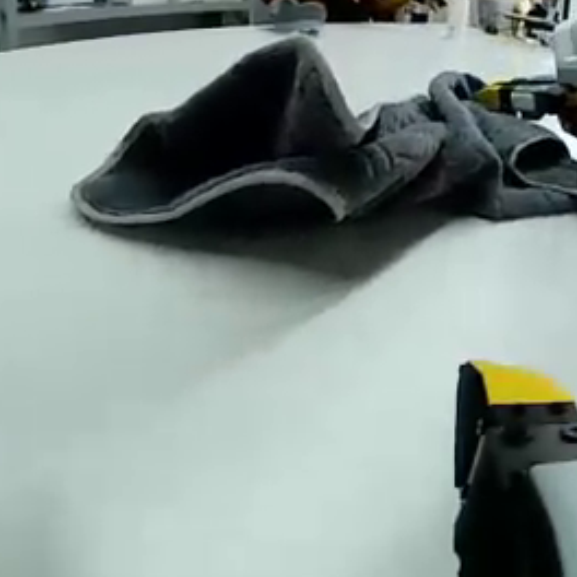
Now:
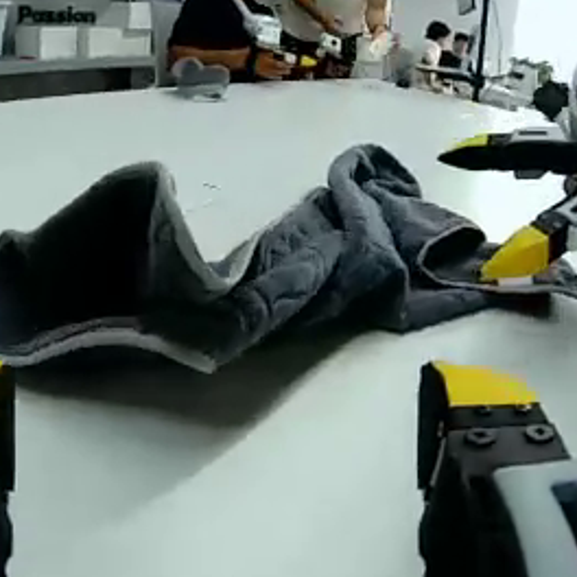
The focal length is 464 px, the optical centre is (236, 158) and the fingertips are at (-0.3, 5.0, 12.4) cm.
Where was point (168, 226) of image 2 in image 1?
[315, 73]
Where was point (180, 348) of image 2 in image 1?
[319, 184]
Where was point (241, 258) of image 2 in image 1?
[368, 118]
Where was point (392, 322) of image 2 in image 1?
[487, 209]
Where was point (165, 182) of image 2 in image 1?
[309, 46]
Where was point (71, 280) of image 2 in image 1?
[210, 145]
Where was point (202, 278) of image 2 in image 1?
[342, 121]
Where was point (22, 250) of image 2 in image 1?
[160, 130]
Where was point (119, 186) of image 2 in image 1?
[260, 58]
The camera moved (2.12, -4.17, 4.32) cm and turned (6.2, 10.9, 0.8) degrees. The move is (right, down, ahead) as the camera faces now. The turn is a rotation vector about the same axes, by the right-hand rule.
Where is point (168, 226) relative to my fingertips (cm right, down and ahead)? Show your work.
Same point in image 1: (315, 73)
Lens distortion: small
With the camera's turn undone = (315, 73) rotated by (-6.2, -10.9, -0.8) degrees = (225, 125)
Parallax in y = 125 - 226 = -101 px
Pixels from centre = 125 - 158 = -33 px
Depth = (focal length * move down - pixels from centre * move ahead) / parallax = (464 * (-4.17) - (-33) * 4.32) / (-101) = (-1934.88 - (-142.56)) / (-101) = -1792.32 / (-101) = 17.7 cm
Right of the camera = (x - centre x) * depth / focal length = (168 - 236) * 17.7 / 464 = -2.6 cm
Down from the camera = (y - centre y) * depth / focal length = (226 - 158) * 17.7 / 464 = 2.6 cm
Offset = (right, down, depth) - fingertips = (-2.6, 2.6, 17.7) - (-0.3, 5.0, 12.4) = (-2.3, -2.4, 5.3) cm
Between the fingers? no
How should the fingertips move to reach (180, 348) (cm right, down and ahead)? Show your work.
Same point in image 1: (319, 184)
Lens distortion: too large to triangulate
Depth by eye: about 17.9 cm
Right of the camera: about -2.3 cm
Down from the camera: about 7.8 cm
Offset = (right, down, depth) - fingertips = (-2.3, 7.8, 17.9) - (-0.3, 5.0, 12.4) = (-2.0, 2.8, 5.5) cm
Between the fingers? no
